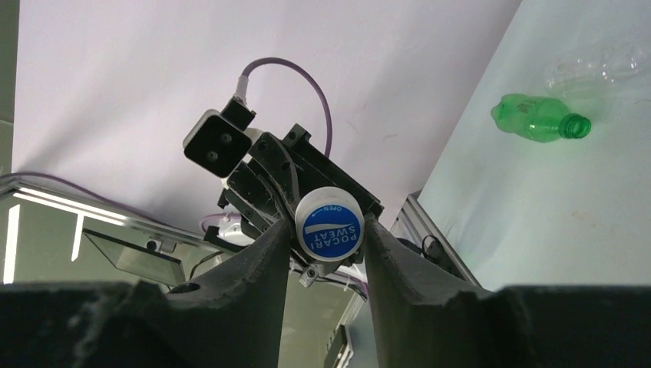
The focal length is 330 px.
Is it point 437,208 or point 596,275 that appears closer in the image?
point 596,275

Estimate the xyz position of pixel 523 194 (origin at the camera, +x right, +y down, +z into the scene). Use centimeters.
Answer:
(29.1, 1.5, 48.8)

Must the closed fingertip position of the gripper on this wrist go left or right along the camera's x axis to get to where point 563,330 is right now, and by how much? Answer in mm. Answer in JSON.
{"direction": "right", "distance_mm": 23}

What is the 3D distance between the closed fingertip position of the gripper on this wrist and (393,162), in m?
0.694

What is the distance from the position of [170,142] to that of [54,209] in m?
0.332

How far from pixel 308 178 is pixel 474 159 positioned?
50.4cm

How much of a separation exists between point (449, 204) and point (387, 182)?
0.200 meters

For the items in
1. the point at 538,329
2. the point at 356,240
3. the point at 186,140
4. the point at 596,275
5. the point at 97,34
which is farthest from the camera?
the point at 97,34

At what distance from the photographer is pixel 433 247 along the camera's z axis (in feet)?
2.141

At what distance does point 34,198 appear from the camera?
2.465 feet

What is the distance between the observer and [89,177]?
2.591 feet

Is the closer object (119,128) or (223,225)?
(223,225)

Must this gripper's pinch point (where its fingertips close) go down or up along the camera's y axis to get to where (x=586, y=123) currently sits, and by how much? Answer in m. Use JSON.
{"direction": "up", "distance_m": 0.092}

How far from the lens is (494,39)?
722mm

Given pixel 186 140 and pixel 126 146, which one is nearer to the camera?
pixel 186 140

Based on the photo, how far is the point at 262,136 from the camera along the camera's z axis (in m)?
0.237

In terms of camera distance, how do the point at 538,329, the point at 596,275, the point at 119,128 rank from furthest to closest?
the point at 119,128 > the point at 596,275 > the point at 538,329

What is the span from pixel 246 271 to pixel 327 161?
0.169m

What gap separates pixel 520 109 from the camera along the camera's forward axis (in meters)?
0.468

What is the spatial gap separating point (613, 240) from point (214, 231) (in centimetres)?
49.9

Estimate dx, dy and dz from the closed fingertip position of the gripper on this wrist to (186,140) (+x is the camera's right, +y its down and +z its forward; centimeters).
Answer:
(-10.7, -5.1, 10.2)

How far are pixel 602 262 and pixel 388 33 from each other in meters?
0.569

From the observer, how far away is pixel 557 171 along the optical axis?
1.458 ft

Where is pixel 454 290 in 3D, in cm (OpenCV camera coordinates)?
(2.6, 2.2, 6.9)

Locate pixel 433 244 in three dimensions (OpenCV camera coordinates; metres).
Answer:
(0.209, 0.120, 0.656)

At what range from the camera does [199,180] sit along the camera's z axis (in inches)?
31.81

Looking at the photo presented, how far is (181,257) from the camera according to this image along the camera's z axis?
797 millimetres
